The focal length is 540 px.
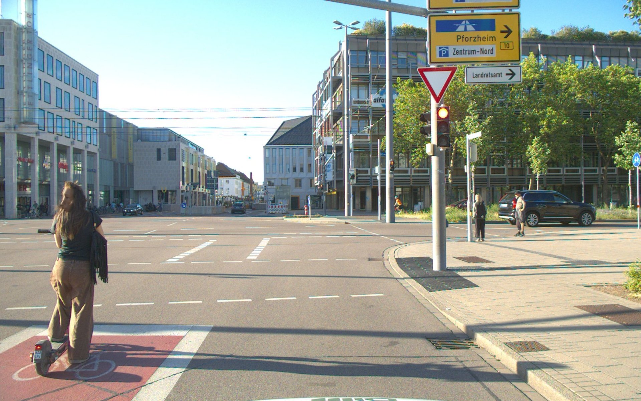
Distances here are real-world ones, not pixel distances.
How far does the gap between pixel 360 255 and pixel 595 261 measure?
18.1 feet

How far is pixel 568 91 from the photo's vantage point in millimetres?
58580

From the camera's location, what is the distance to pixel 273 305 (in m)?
7.64

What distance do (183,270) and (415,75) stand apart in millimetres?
6192

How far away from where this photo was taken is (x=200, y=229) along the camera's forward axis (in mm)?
24891

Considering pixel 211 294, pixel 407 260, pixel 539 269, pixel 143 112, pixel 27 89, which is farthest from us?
pixel 27 89

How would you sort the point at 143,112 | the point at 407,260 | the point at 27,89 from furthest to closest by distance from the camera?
the point at 27,89 → the point at 143,112 → the point at 407,260

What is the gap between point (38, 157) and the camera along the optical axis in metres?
65.9

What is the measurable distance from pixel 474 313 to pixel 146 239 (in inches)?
599

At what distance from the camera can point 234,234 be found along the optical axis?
21995mm

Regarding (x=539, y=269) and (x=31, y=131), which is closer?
(x=539, y=269)

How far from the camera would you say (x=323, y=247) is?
53.9ft

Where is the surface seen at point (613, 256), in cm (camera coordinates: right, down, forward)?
(680, 134, 1276)

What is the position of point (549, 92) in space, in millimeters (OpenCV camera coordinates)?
(24177, -10763, 58330)

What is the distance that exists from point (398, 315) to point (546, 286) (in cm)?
305

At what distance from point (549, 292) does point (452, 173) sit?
61611mm

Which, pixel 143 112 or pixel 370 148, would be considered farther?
pixel 370 148

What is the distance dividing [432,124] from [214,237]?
41137mm

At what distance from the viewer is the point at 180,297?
8.18 m

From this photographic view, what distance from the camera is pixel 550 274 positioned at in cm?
1000

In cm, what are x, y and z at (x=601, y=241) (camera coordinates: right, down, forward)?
(867, 132, 1694)

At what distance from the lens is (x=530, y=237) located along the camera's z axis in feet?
65.6

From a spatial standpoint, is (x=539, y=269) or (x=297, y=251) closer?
(x=539, y=269)
